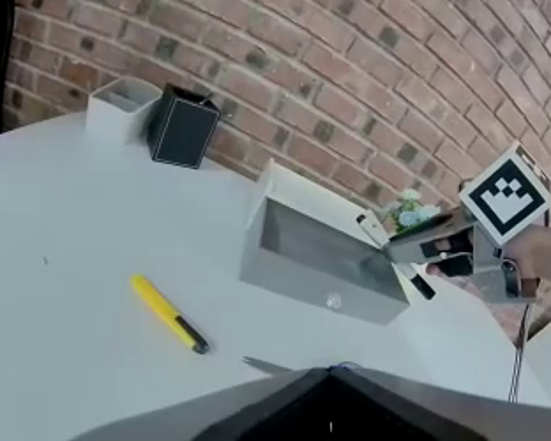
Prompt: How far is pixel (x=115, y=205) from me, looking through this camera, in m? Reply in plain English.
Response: Relative to the camera, pixel (x=115, y=205) sits at a depth of 0.319 meters.

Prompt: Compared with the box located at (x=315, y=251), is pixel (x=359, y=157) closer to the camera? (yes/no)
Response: no

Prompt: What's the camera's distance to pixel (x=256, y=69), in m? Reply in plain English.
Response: From the viewpoint of this photo, pixel (x=256, y=69) is 0.494 meters away.

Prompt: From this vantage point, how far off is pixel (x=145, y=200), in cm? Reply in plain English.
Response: The camera is separated from pixel (x=145, y=200) by 35.7 centimeters.

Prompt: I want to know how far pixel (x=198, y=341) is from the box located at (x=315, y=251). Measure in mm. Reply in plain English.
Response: Pixel (x=198, y=341) and the box located at (x=315, y=251) sit about 251 millimeters from each other.

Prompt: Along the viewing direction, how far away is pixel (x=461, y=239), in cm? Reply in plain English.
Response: Pixel (x=461, y=239) sits 23.2 centimeters from the camera.

